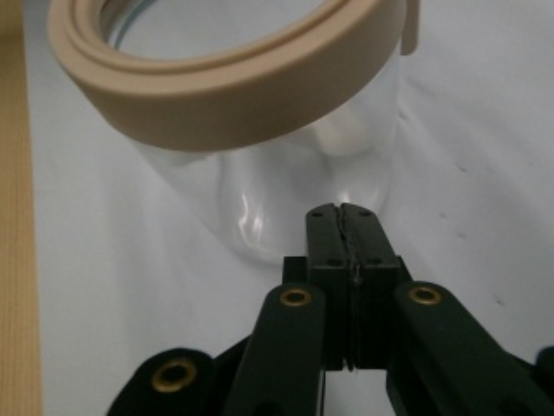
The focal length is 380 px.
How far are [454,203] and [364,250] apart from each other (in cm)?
7.8

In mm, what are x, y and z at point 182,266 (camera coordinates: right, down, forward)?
(-38, 23, 155)

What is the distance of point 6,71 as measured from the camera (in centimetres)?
27.2

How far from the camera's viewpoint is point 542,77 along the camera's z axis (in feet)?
0.518

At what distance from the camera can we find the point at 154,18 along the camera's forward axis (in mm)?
246

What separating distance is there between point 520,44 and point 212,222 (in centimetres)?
16.5

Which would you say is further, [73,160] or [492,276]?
[73,160]

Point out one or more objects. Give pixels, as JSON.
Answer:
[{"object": "collar", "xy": [241, 89]}]

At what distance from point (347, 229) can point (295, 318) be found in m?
0.036

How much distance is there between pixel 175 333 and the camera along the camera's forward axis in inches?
5.62

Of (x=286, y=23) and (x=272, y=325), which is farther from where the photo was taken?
(x=286, y=23)

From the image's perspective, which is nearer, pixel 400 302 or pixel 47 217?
pixel 400 302

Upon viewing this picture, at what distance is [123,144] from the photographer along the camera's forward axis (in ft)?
0.643

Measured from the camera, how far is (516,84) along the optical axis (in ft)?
0.523

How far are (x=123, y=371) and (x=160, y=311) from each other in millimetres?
24

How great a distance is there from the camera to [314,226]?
95 millimetres

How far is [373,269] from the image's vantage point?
0.245 feet

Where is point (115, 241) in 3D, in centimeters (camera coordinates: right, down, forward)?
(-7.0, 1.5, 16.8)
